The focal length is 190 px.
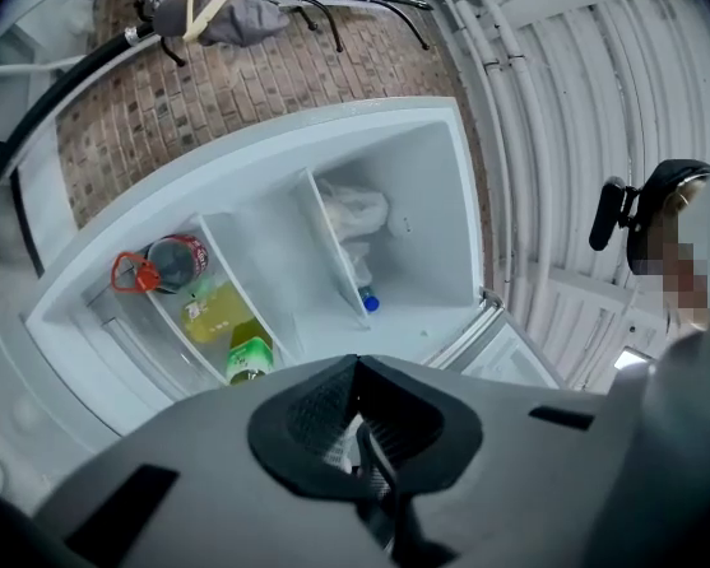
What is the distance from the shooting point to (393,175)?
416 millimetres

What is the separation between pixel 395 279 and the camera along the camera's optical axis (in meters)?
0.638

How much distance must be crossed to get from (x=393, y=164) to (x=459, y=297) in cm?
36.7

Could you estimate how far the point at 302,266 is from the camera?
65.4 cm

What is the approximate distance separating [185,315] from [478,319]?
0.660 m

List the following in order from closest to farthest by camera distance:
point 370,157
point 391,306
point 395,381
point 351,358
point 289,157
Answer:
1. point 395,381
2. point 351,358
3. point 289,157
4. point 370,157
5. point 391,306

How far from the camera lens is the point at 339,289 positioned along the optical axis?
26.99 inches

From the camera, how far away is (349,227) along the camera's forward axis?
0.495 meters

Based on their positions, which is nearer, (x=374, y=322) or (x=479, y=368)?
(x=479, y=368)

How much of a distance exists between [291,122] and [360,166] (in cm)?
35.2

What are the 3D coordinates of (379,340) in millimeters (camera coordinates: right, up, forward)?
(59, -140, 466)

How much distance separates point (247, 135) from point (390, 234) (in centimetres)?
47.4

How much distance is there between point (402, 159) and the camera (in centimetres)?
36.9

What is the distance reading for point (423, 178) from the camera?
1.169 feet

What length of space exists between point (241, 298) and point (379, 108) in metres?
0.426

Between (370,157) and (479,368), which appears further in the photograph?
(370,157)

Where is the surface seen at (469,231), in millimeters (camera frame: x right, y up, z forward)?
(233, 105, 347)

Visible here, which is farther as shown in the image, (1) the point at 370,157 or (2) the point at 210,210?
(1) the point at 370,157

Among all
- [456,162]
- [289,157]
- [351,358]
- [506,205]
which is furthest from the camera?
[506,205]

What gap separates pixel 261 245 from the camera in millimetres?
574

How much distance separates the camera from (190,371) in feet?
1.181

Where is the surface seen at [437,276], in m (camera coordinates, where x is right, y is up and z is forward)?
(0.220, 0.017, 0.488)

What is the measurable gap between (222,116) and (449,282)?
3.057 ft
